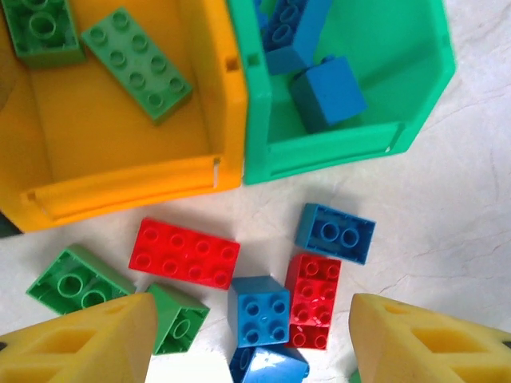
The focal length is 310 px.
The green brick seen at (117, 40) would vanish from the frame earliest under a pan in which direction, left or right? Right.
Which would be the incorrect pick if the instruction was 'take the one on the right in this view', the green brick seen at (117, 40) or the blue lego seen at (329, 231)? The green brick.
